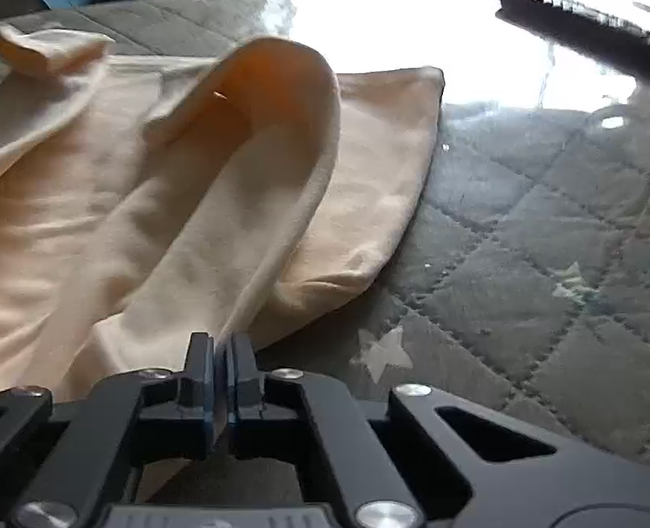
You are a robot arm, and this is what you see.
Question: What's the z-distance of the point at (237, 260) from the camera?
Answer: I'd estimate 20.5 centimetres.

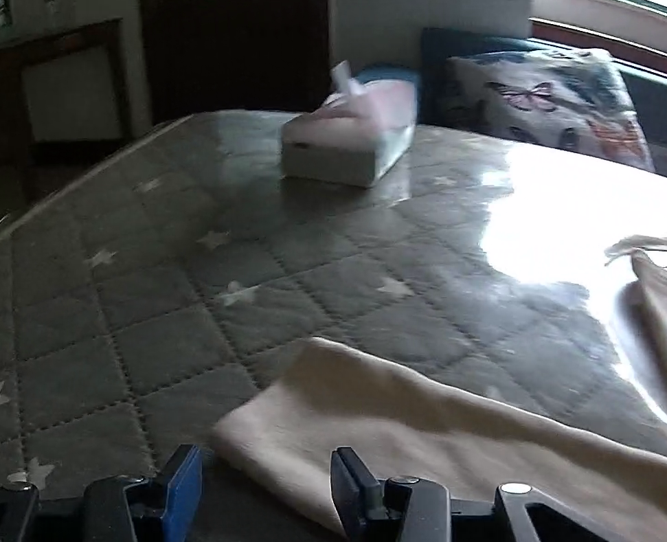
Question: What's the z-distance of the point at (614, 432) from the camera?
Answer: I'd estimate 20.3 centimetres.

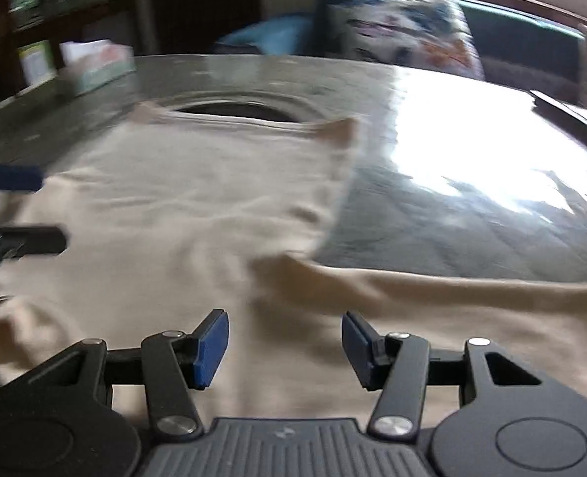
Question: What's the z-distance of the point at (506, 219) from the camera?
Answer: I'd estimate 25.7 centimetres.

